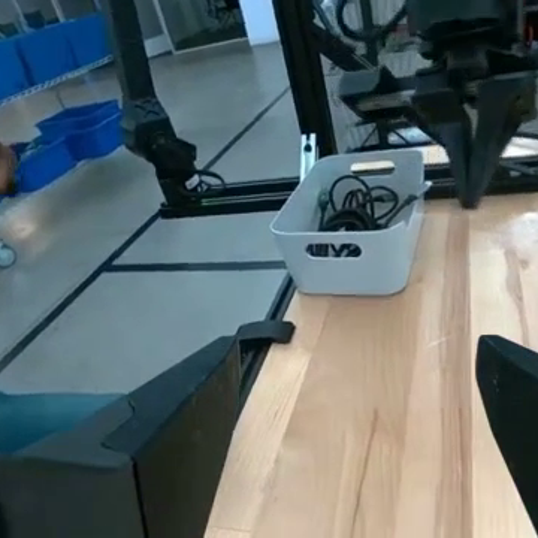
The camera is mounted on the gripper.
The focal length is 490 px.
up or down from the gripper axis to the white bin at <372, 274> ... down
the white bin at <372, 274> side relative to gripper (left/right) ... right
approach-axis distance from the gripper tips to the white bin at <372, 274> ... 0.349 m
